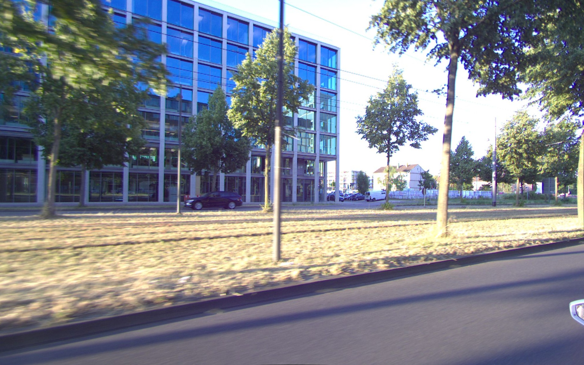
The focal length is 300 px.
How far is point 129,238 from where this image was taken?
24.9 feet

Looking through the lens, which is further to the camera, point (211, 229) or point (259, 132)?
point (259, 132)

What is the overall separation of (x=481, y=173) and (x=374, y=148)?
39054 mm

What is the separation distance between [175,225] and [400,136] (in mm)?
18125

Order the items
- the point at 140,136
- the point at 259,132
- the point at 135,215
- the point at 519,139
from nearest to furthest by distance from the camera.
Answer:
the point at 135,215 < the point at 259,132 < the point at 140,136 < the point at 519,139

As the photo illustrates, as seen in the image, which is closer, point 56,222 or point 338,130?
point 56,222

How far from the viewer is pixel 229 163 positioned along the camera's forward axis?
3050 cm

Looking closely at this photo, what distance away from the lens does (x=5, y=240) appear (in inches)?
277

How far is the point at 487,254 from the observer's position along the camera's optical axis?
667 cm

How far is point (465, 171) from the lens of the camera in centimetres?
4657

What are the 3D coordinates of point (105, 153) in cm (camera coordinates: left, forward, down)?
(1556, 2465, -249)

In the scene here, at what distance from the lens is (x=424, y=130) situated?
75.7 feet

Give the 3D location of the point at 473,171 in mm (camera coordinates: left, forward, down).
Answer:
(-27743, 46414, -1998)

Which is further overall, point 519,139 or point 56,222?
point 519,139

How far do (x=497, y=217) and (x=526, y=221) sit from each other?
6.06 feet

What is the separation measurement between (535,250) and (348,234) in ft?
15.0

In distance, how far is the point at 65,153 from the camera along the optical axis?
70.6ft

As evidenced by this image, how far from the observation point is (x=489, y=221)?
12.9m

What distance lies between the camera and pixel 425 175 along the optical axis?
142 feet

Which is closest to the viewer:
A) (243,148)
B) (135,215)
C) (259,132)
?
(135,215)

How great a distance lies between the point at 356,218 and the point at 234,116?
36.3ft

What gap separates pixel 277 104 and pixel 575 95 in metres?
13.6

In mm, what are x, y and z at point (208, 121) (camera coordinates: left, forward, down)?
(7477, 26056, -5294)
